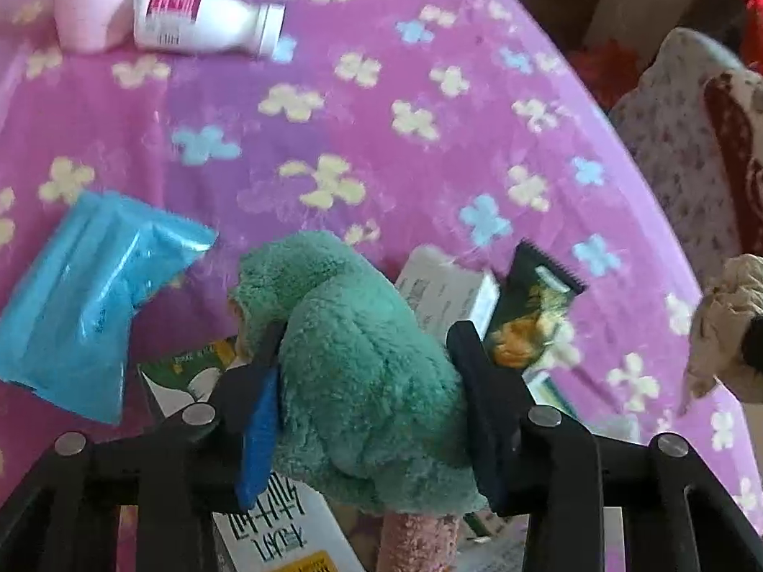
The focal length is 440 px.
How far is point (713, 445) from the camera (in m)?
0.231
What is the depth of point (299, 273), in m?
0.132
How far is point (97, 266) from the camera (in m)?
0.170
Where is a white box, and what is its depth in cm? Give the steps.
Position in the image: (442, 290)
Edge pixels: (397, 277), (489, 316)
Size in the image = sqrt((489 - 397)^2 + (316 - 277)^2) = 100 px
Physical size: about 5.1 cm
Depth = focal length * physical size / size in the image = 440 * 5.1 / 100 = 22.4 cm
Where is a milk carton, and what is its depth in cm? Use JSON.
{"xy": [283, 564], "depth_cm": 11.9}
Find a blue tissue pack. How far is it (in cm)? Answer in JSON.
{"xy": [89, 305], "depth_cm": 15.7}
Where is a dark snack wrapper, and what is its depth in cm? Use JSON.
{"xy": [535, 312], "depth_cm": 22.4}
